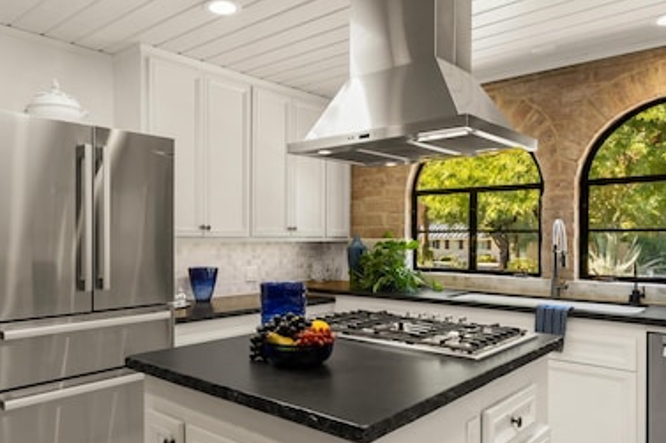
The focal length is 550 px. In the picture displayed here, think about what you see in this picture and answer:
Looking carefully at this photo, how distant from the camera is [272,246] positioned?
441cm

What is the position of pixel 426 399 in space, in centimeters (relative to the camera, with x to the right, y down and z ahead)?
(22, 43, 134)

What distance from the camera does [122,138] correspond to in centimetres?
259

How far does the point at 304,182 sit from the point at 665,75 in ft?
7.88

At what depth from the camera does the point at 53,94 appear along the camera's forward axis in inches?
99.4

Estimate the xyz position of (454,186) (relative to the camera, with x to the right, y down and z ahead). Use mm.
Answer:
(917, -269, 4353)

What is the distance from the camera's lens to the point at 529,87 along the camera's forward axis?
396 centimetres

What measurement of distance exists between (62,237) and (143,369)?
102 centimetres

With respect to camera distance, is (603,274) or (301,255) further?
(301,255)

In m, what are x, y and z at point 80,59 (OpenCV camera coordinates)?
(-1.55, -0.99, 3.24)

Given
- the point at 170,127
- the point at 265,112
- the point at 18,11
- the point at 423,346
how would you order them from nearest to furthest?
the point at 423,346
the point at 18,11
the point at 170,127
the point at 265,112

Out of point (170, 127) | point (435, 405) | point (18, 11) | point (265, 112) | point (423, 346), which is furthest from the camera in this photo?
point (265, 112)

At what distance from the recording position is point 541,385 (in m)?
2.10

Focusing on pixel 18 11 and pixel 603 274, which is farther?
pixel 603 274

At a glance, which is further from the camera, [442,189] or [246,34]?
[442,189]

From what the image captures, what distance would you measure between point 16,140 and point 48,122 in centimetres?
16

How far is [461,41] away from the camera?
7.37ft

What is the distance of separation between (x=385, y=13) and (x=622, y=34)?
74.0 inches

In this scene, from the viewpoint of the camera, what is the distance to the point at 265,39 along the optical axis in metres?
3.21

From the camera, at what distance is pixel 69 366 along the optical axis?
7.83 ft

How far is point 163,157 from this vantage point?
2775 mm

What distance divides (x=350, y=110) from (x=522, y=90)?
87.6 inches

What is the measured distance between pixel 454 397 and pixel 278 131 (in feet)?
9.90
